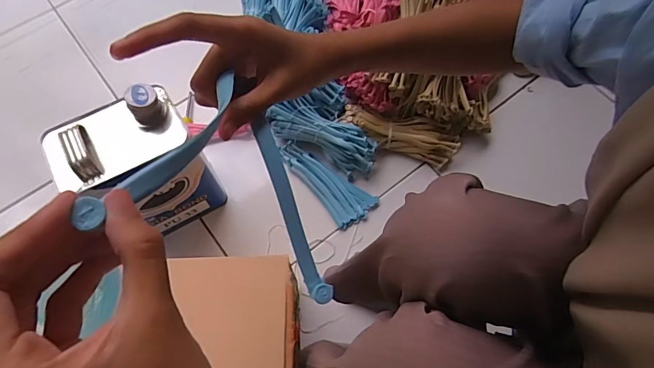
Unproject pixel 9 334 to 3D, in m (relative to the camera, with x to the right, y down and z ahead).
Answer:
(-0.097, 0.046, 0.124)

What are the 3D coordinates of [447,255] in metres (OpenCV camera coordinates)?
(0.089, 0.053, 0.299)

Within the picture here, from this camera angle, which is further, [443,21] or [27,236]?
[443,21]

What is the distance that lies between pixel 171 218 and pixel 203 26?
491mm

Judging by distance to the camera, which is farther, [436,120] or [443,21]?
[436,120]

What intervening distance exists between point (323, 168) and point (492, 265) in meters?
0.481

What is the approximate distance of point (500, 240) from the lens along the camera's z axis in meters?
0.304

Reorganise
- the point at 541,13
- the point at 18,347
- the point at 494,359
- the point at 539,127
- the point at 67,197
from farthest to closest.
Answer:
1. the point at 539,127
2. the point at 541,13
3. the point at 494,359
4. the point at 67,197
5. the point at 18,347

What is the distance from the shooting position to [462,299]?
0.312 metres

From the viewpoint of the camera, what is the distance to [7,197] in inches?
37.74

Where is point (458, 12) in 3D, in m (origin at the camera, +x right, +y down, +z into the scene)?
(0.109, -0.143, 0.339)

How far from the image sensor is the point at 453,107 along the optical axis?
2.348ft

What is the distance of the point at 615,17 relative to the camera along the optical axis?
26.3cm

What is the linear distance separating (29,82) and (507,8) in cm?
104.1

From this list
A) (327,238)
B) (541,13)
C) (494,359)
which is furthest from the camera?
(327,238)

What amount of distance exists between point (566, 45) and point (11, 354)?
0.361 meters

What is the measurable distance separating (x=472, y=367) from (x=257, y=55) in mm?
245

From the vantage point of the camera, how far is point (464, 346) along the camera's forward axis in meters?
0.280

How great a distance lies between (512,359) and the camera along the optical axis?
0.295 metres

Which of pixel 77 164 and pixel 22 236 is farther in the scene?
pixel 77 164

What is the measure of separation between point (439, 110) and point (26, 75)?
3.026 feet

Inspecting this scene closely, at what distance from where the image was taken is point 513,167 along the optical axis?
2.936ft

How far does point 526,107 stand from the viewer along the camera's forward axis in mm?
818
